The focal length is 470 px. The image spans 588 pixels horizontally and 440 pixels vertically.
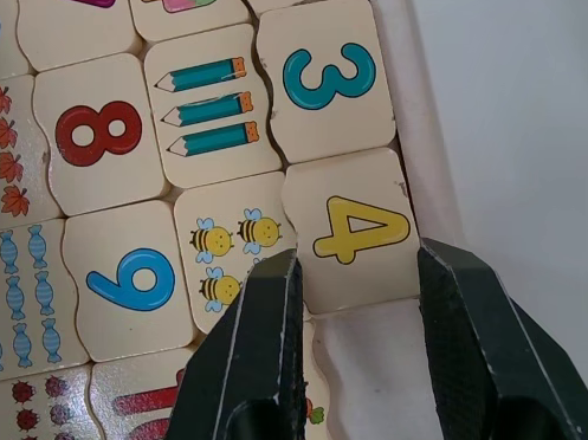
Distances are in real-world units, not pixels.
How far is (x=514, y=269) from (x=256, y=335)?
68 mm

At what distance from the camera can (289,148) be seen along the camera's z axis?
10.7 centimetres

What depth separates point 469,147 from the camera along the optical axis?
0.11m

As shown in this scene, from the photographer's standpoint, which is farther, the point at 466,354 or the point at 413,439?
the point at 413,439

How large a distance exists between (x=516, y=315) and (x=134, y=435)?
0.300 feet

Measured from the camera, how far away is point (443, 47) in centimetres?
10.8

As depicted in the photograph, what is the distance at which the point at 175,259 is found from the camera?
11.0 cm

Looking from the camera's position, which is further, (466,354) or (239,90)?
(239,90)

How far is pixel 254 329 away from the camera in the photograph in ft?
0.23

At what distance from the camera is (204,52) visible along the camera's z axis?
0.361 feet

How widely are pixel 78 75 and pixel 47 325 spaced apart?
2.39 inches

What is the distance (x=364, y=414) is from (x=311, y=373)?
0.65 inches

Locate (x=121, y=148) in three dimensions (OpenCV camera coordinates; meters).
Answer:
(-0.041, -0.017, 0.112)

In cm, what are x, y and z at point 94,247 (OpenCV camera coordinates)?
(-4.8, 0.7, 11.2)

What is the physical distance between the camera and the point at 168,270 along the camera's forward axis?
0.11 m

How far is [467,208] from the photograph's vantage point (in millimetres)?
107

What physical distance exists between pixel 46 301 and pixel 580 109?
5.31 inches

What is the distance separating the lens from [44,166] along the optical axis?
0.372ft

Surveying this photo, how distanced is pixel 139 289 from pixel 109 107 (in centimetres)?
4.4

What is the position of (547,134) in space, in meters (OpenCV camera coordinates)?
(0.059, -0.020, 0.107)

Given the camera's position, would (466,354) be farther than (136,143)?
No
